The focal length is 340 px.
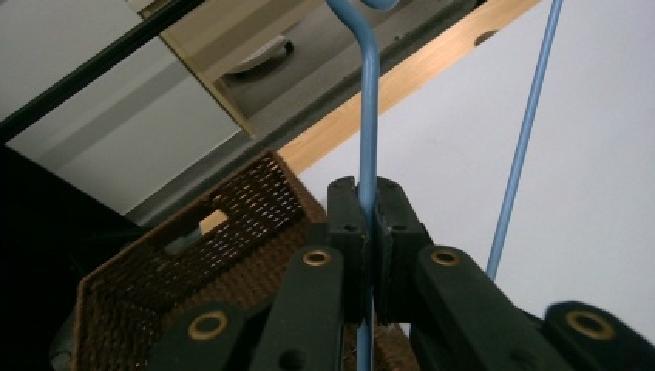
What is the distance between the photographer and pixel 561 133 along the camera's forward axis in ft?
1.208

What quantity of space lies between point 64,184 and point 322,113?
98.4 cm

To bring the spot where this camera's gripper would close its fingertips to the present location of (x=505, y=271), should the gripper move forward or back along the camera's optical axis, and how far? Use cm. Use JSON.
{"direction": "forward", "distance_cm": 20.2}

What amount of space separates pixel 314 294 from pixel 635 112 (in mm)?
446

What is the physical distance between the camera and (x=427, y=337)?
7.3 centimetres

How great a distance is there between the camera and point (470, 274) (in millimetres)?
66

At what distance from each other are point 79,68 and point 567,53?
1090 mm

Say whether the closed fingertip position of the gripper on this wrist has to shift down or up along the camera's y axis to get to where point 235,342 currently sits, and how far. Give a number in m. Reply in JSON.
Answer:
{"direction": "down", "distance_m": 0.018}

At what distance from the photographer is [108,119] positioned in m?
1.251

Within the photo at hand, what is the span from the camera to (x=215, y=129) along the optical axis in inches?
58.57

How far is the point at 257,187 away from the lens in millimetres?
387

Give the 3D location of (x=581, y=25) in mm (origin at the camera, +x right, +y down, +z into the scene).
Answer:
(334, -211, 438)

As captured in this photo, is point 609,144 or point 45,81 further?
point 45,81

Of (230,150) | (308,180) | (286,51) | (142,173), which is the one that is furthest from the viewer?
(286,51)

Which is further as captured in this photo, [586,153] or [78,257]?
[78,257]

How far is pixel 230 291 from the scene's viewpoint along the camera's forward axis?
1.378 ft

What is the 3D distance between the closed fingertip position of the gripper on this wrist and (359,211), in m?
0.025

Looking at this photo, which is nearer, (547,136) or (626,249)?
(626,249)

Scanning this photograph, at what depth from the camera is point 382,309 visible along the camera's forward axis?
83 millimetres

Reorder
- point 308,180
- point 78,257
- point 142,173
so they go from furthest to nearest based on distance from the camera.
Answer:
point 142,173, point 78,257, point 308,180

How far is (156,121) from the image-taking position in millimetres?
1338

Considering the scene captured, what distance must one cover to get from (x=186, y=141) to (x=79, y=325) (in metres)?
1.229

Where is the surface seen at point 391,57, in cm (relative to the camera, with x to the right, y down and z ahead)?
(29.0, -58.3, 152.7)

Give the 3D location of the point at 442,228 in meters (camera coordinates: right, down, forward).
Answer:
(0.124, 0.046, 0.363)

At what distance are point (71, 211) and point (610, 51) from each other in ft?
4.854

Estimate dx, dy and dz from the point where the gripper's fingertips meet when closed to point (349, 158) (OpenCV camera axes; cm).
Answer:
(2.1, -4.6, 35.7)

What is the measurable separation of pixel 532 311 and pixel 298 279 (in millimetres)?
305
